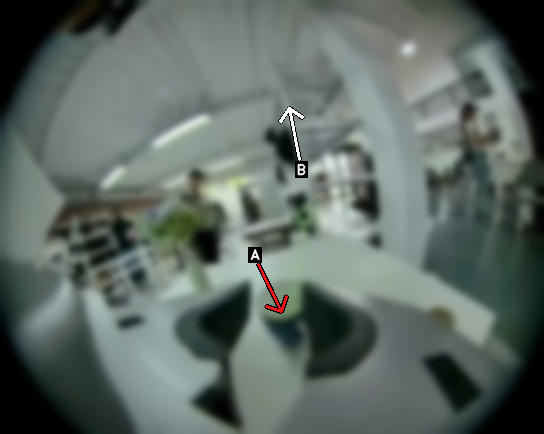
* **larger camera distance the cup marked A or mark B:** mark B
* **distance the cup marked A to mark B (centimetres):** 98.5
